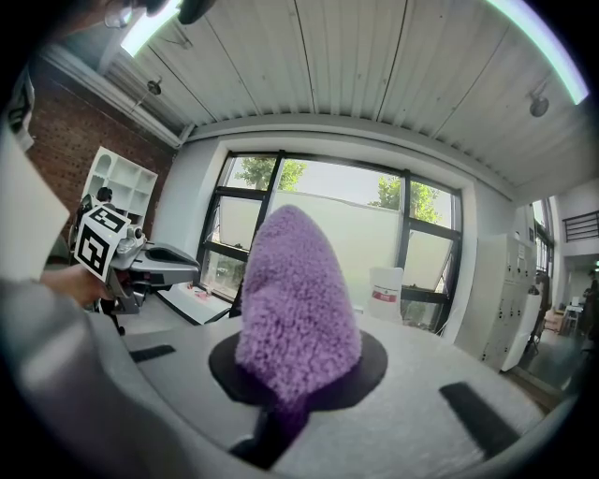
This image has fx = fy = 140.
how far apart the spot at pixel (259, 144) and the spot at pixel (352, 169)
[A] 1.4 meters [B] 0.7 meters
[A]
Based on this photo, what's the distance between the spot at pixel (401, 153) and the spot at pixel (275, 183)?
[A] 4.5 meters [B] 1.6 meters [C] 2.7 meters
[B]
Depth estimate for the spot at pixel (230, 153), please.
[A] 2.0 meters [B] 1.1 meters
[A]
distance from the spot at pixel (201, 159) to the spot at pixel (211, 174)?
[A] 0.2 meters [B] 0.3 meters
[B]
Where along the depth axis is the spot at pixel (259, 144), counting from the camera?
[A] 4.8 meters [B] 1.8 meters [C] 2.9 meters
[B]
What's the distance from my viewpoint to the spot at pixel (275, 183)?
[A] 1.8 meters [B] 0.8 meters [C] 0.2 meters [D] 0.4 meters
[A]
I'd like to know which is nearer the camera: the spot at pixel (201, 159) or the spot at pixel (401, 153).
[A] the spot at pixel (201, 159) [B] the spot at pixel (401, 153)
[B]
